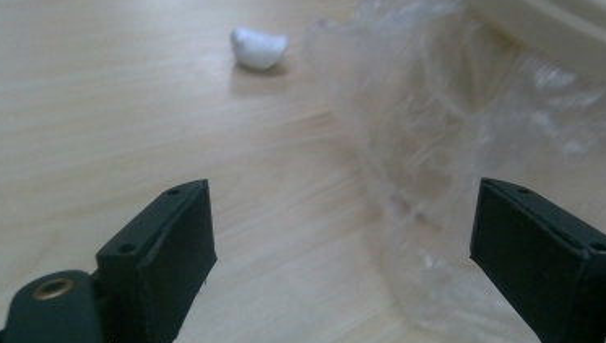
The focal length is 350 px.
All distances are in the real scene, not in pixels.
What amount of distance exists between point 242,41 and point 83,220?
0.163 m

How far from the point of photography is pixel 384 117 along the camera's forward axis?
229 millimetres

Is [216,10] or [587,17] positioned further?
[216,10]

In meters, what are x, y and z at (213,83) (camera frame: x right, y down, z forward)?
(-0.067, -0.066, 0.267)

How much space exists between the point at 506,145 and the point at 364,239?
9.1cm

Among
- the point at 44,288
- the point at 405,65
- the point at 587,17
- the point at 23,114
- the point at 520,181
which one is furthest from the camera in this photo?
the point at 23,114

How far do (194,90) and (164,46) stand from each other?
0.194 ft

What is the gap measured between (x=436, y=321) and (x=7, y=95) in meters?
0.287

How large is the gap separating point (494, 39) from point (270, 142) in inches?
5.69

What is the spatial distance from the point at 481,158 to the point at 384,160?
0.210 ft

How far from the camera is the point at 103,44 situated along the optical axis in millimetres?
275

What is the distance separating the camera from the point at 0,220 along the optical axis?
0.175 metres

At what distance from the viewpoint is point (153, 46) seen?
28.4 cm

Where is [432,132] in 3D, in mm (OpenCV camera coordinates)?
(63, -19, 170)

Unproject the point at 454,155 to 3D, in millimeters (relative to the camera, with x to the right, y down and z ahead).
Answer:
(70, -8, 163)

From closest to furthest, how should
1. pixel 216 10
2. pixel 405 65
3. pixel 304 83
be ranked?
pixel 405 65, pixel 304 83, pixel 216 10

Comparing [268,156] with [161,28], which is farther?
[161,28]

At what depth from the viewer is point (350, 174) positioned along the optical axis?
23.4 centimetres

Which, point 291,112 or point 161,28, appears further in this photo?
point 161,28

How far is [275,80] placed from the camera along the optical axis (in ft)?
0.931

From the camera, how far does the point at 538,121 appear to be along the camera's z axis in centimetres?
13.7

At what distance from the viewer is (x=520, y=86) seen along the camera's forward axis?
0.447 ft

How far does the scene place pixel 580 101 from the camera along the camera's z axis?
129mm
